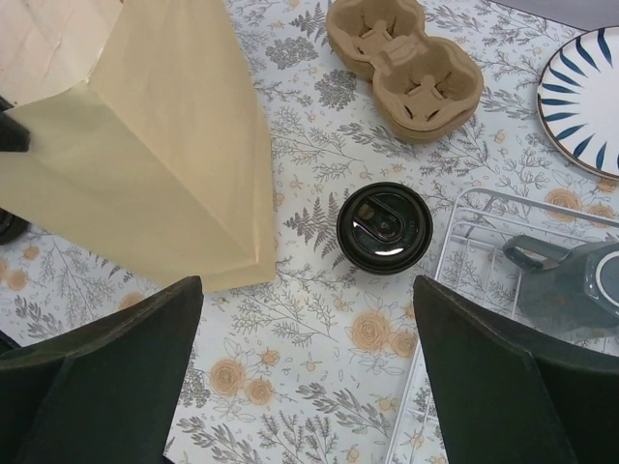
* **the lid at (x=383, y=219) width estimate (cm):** 8.7
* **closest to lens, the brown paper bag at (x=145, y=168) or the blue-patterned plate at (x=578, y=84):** brown paper bag
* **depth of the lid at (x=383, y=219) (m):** 0.350
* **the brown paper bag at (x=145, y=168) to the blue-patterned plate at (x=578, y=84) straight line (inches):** 19.9
